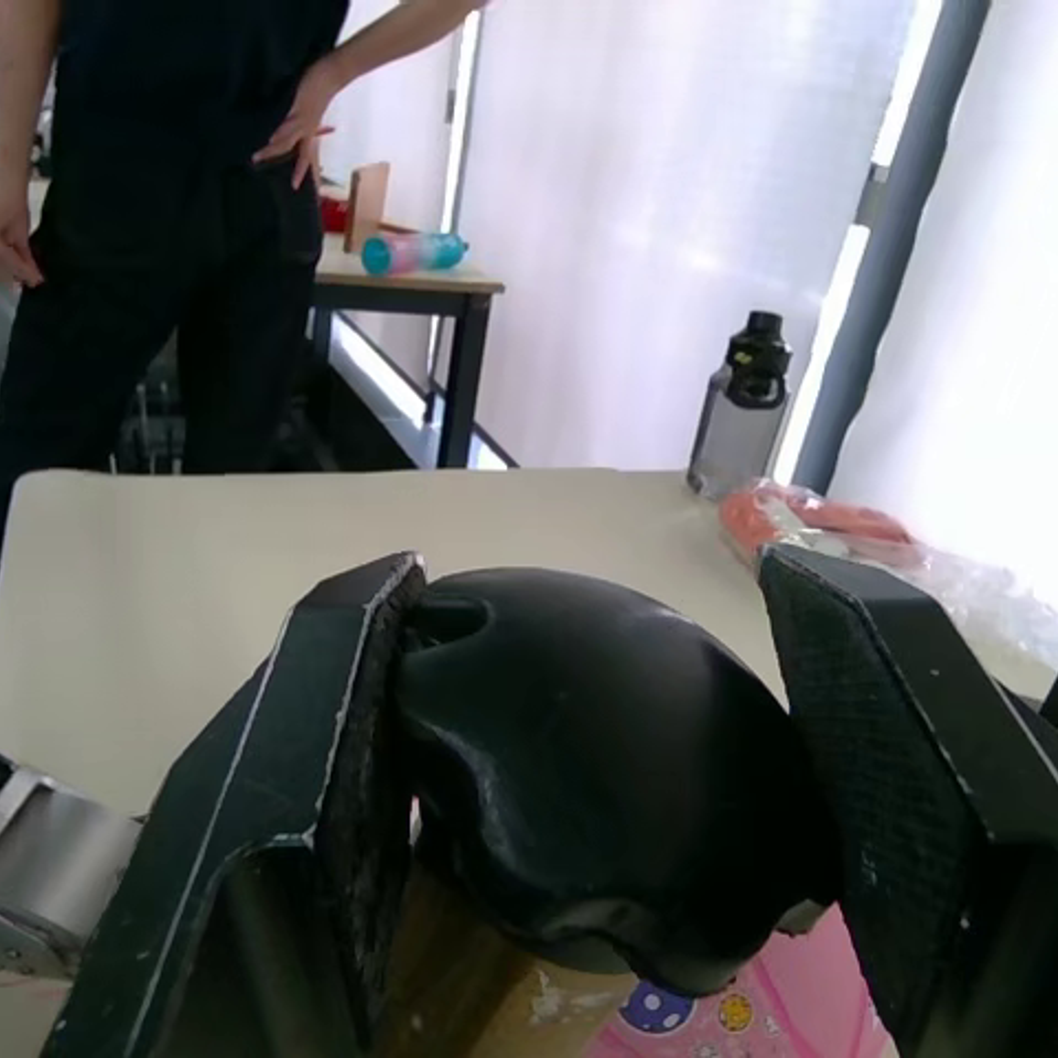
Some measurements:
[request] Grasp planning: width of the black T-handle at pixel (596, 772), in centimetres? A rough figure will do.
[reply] Best guess: 4 centimetres.
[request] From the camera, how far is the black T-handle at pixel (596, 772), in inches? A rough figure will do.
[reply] The black T-handle at pixel (596, 772) sits about 3 inches away.
